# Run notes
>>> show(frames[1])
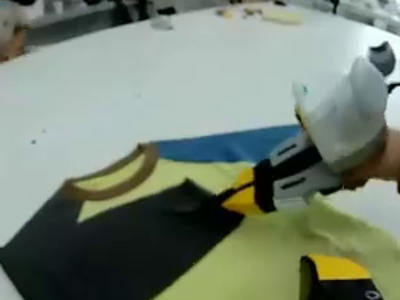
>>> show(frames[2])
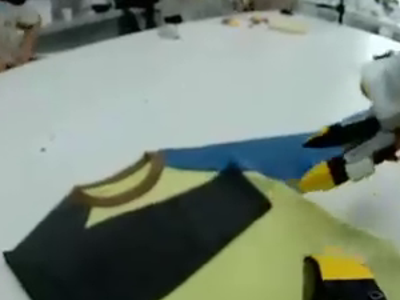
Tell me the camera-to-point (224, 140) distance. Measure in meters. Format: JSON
{"estimate_m": 0.481}

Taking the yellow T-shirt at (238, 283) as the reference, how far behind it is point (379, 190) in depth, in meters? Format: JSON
{"estimate_m": 0.116}

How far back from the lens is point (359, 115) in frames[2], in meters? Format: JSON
{"estimate_m": 0.352}

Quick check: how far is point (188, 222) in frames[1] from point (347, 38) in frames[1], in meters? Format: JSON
{"estimate_m": 1.226}

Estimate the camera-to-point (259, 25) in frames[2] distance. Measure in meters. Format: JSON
{"estimate_m": 1.321}

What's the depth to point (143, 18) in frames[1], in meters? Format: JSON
{"estimate_m": 2.304}

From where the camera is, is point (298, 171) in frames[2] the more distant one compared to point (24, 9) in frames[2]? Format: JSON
{"estimate": false}

